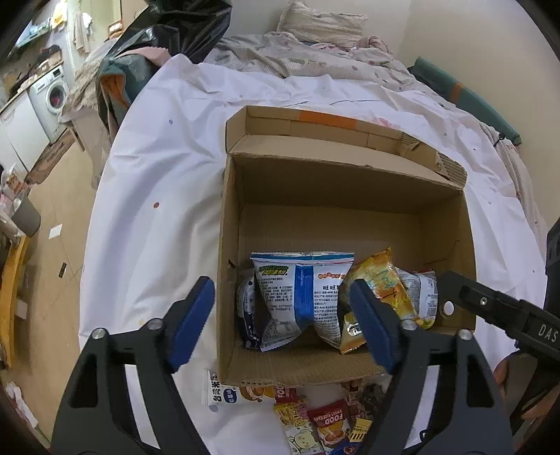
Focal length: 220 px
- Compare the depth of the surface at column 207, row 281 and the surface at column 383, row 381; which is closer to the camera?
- The surface at column 207, row 281
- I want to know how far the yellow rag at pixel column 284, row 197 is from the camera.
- Not found
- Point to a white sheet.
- column 164, row 195
